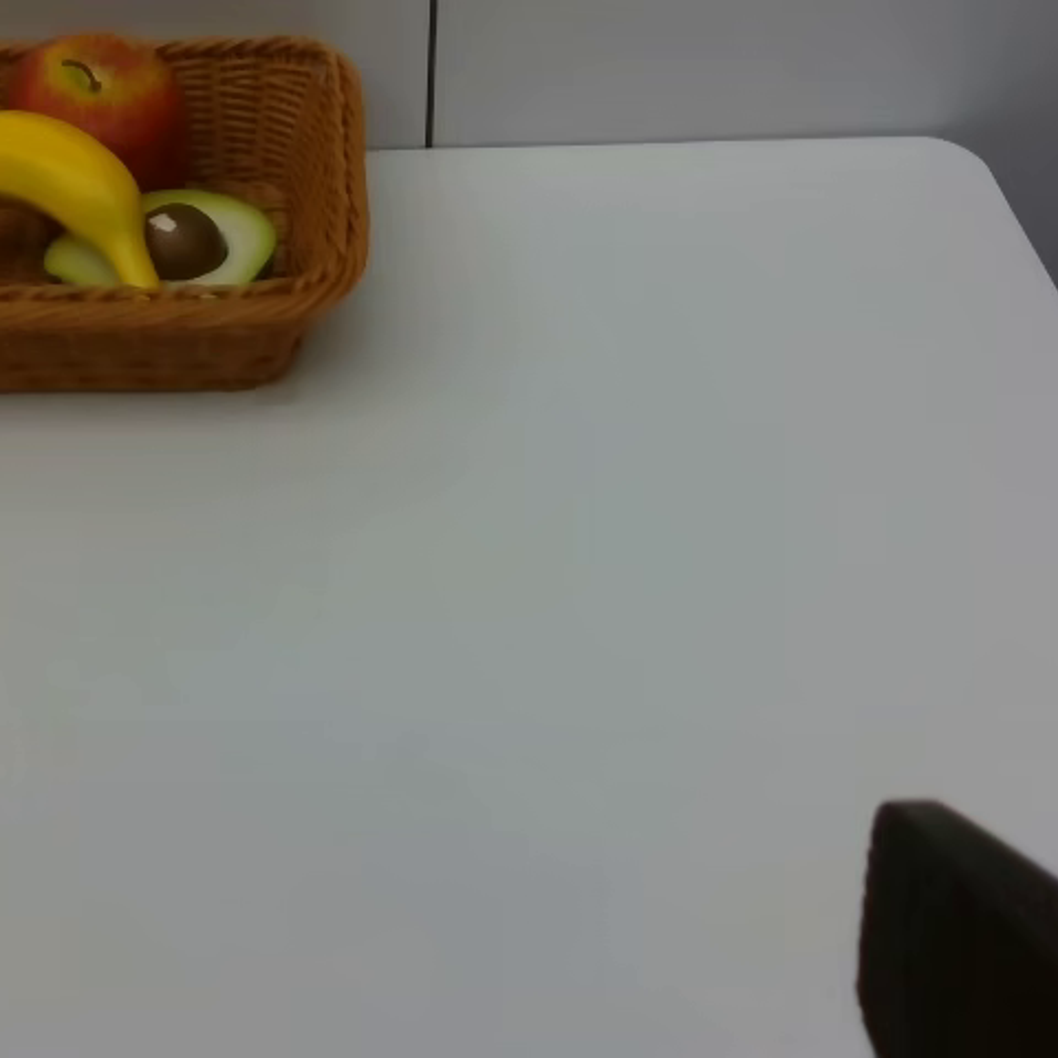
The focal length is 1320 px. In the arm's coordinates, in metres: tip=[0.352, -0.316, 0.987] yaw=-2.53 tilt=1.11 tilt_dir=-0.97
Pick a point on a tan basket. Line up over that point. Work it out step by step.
Tan basket: pixel (7, 351)
Where the gripper would land: below the image
Offset right in the image ≈ -0.123 m
Offset up in the image ≈ 0.312 m
Image right, in the arm's axes = (cos(yaw), sin(yaw)) = (cos(-2.53), sin(-2.53)) = (-0.819, -0.574)
Image up, in the arm's axes = (-sin(yaw), cos(yaw)) = (0.574, -0.819)
Move = offset right · image right + offset up · image up = -0.123 · (-0.819, -0.574) + 0.312 · (0.574, -0.819) = (0.280, -0.185) m
Target = tip + move = (0.352, -0.316) + (0.280, -0.185) = (0.632, -0.501) m
Distance to move = √(0.280² + (-0.185)²) = 0.336 m
Lined up to begin with (within 0.02 m)? 0.336 ≥ 0.02, so no
